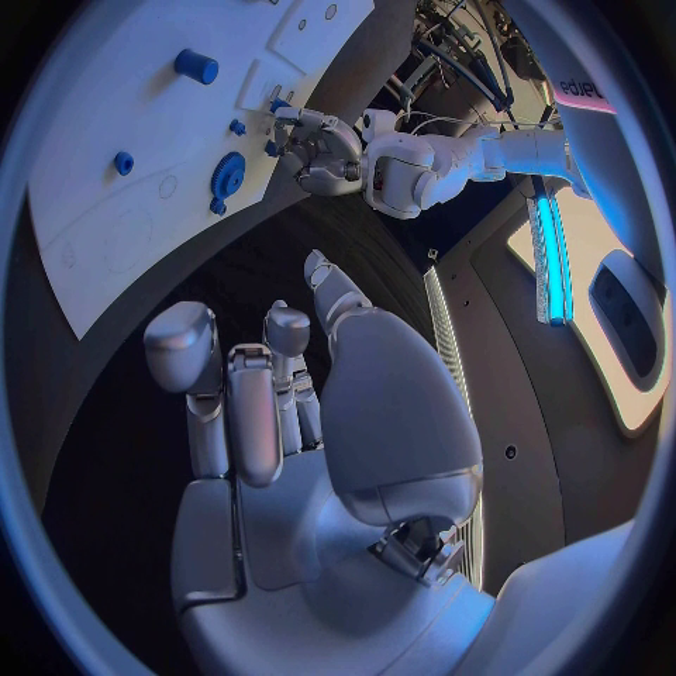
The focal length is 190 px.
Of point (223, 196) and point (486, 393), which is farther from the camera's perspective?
point (486, 393)

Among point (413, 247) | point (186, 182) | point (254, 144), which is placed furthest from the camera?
point (413, 247)

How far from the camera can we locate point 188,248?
247 millimetres

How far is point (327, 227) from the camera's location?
4.744 ft

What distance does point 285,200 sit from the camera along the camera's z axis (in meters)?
0.532

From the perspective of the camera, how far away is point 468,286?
1.916 metres

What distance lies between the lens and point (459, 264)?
2.179 m

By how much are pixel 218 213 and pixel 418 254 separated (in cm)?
327.9

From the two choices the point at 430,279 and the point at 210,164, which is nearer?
the point at 210,164

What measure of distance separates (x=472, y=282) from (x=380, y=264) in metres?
1.177

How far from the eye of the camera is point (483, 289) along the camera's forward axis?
1699mm

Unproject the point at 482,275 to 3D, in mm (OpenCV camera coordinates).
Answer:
(1757, -593, 1784)

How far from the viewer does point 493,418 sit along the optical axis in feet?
3.681

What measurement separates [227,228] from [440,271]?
3023 mm

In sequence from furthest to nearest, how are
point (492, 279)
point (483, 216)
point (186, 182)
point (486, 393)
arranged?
1. point (483, 216)
2. point (492, 279)
3. point (486, 393)
4. point (186, 182)

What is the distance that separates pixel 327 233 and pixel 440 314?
1610mm

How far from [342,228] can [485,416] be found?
177.8cm

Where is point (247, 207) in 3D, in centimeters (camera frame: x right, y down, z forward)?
(-18.7, -22.9, 35.4)

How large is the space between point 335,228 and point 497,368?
1.704 m

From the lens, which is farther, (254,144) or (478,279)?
(478,279)

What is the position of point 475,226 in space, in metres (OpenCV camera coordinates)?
(2.104, -1.329, 2.158)

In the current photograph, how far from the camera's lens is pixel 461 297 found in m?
1.945

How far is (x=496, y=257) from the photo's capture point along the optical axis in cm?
168.5
